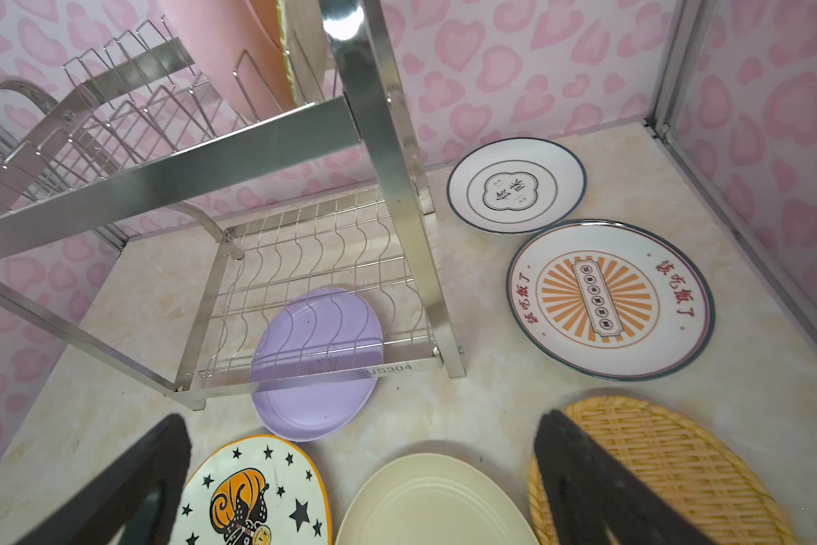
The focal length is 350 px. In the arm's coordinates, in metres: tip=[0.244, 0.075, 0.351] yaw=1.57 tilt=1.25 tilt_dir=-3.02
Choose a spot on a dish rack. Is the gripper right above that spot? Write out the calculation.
Dish rack: at (208, 157)
Going straight down, the gripper lands at: (482, 540)
Offset right in the picture ~ -0.085 m
Offset up in the picture ~ 0.142 m
Picture right, in the arm's axes = (cos(yaw), sin(yaw)) = (cos(1.57), sin(1.57)) = (0.001, 1.000)
Picture up, in the arm's axes = (-sin(yaw), cos(yaw)) = (-1.000, 0.001)
Move = offset right * picture right + offset up * picture up = -0.085 * (0.001, 1.000) + 0.142 * (-1.000, 0.001) = (-0.142, -0.085) m
Goal = tip + move = (0.244, 0.075) + (-0.142, -0.085) = (0.102, -0.010) m
Length of the move = sqrt((-0.142)**2 + (-0.085)**2) = 0.165 m
Lined up (within 0.02 m)? 0.165 >= 0.02, so no
